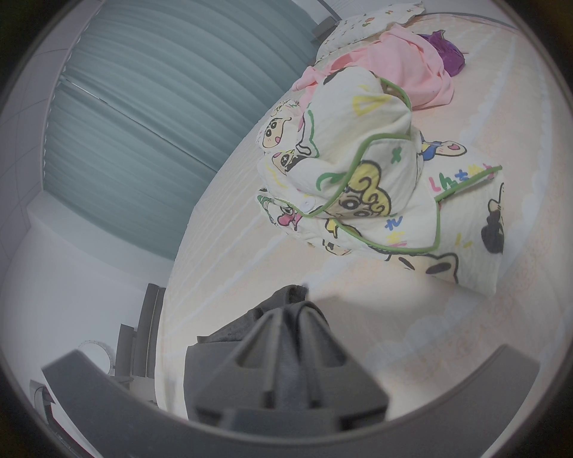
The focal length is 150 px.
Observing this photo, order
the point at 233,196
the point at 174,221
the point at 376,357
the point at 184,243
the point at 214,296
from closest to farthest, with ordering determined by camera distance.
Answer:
the point at 376,357
the point at 214,296
the point at 233,196
the point at 184,243
the point at 174,221

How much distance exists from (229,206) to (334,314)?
0.385 m

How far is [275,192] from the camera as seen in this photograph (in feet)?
0.527

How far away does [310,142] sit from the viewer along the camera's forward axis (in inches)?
3.69

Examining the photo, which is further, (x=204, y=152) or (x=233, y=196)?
(x=204, y=152)

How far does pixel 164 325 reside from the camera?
1.613 feet

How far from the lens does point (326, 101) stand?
7.2 cm

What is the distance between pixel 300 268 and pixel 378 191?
106 millimetres

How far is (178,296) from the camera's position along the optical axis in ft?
1.487

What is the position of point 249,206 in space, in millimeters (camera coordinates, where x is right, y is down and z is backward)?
(-74, -47, -308)

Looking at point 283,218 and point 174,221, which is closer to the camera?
point 283,218

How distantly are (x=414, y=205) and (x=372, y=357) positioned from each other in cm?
9.8

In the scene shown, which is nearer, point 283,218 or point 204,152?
point 283,218

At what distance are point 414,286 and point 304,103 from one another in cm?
23.3

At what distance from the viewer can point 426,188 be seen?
0.238 feet

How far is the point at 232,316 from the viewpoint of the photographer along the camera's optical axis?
195mm

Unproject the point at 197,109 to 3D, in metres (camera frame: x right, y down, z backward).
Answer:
(-0.767, -1.039, -1.012)

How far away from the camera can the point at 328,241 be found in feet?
0.399

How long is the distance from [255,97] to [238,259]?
146.0 centimetres

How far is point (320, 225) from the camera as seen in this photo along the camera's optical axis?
0.116 m

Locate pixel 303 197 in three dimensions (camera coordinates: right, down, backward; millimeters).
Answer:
(14, -26, -127)

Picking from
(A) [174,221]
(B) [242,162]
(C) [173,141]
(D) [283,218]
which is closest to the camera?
(D) [283,218]

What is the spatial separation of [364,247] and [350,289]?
0.039 metres
